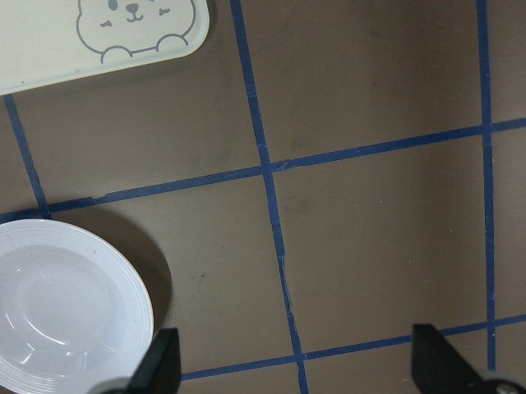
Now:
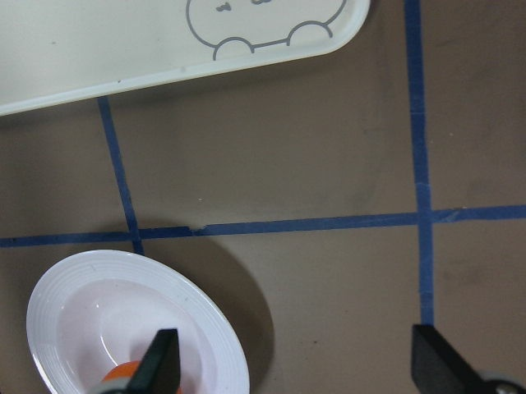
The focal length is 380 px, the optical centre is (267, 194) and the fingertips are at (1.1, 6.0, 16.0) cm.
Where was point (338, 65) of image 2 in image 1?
[194, 65]
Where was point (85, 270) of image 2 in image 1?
[1, 241]
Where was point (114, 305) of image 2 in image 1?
[30, 276]
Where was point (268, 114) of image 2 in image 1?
[147, 102]
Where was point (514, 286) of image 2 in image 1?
[329, 209]
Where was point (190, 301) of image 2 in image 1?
[97, 253]
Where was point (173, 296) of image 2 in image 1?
[83, 251]
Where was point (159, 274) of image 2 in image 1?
[69, 234]
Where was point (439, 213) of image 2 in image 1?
[275, 164]
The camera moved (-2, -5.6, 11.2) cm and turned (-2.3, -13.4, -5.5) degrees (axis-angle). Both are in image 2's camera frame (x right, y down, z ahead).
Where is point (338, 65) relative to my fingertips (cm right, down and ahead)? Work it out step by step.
In image 1: (194, 65)
Lens distortion: small
Without the rotation = (194, 65) rotated by (2.3, 13.4, 5.5) degrees = (297, 47)
Disparity in x = 297 − 338 = -41 px
Pixels from centre = 297 − 267 = 30 px
Depth = (focal length × move right − pixels from centre × move ahead) / disparity = (380 × (-2) − 30 × 11.2) / (-41) = (-760 − 336) / (-41) = -1096 / (-41) = 26.7 cm
Right of the camera = (x − centre x) × depth / focal length = (338 − 267) × 26.7 / 380 = 5.0 cm
Down from the camera = (y − centre y) × depth / focal length = (65 − 194) × 26.7 / 380 = -9.1 cm
From the fingertips = (right, down, depth) − fingertips = (5.0, -9.1, 26.7) − (1.1, 6.0, 16.0) = (3.9, -15.1, 10.7) cm
Between the fingers? no
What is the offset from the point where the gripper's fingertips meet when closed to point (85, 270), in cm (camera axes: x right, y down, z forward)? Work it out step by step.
In image 1: (1, 241)
Lens distortion: small
Without the rotation = (1, 241) rotated by (2.3, 13.4, 5.5) degrees = (115, 202)
Disparity in y = 202 − 270 = -68 px
Pixels from centre = 202 − 194 = 8 px
Depth = (focal length × move down − pixels from centre × move ahead) / disparity = (380 × (-5.6) − 8 × 11.2) / (-68) = (-2128 − 89.6) / (-68) = -2217.6 / (-68) = 32.6 cm
Right of the camera = (x − centre x) × depth / focal length = (85 − 267) × 32.6 / 380 = -15.6 cm
Down from the camera = (y − centre y) × depth / focal length = (270 − 194) × 32.6 / 380 = 6.5 cm
From the fingertips = (right, down, depth) − fingertips = (-15.6, 6.5, 32.6) − (1.1, 6.0, 16.0) = (-16.7, 0.5, 16.6) cm
Between the fingers? no
